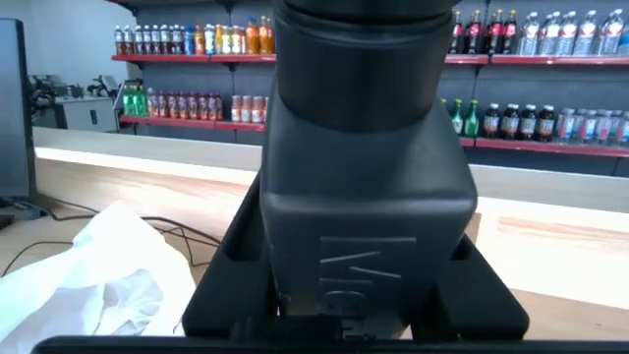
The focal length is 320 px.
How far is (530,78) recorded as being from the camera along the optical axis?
1.62m

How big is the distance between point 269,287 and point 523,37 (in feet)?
5.98

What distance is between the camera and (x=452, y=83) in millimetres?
1741

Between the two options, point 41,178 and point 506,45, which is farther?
point 506,45

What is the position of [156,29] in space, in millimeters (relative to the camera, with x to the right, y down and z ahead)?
(-878, -831, 1781)

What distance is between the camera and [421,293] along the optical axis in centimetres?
7.5

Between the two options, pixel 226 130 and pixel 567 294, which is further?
pixel 226 130

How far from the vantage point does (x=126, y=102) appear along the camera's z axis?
189.2 cm

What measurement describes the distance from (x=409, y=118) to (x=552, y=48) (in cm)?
181.9

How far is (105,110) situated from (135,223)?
3.41m

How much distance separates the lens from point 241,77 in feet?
6.46

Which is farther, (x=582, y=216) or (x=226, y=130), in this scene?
(x=226, y=130)

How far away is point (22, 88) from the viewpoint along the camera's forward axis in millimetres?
490

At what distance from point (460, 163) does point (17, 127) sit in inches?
25.76

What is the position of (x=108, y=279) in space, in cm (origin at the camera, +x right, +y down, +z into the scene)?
(-26.5, 13.1, 41.3)

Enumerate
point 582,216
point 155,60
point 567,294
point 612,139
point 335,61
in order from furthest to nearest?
1. point 155,60
2. point 612,139
3. point 567,294
4. point 582,216
5. point 335,61

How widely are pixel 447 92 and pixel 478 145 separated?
35.0 centimetres

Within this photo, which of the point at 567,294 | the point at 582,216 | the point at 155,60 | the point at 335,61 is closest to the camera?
the point at 335,61

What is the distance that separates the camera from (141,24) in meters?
2.12

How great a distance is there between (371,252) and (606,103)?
6.845ft

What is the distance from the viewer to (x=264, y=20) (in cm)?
176.3

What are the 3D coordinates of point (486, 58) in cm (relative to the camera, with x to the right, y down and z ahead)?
(80.7, -55.8, 149.5)

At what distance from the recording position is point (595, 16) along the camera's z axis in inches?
55.22
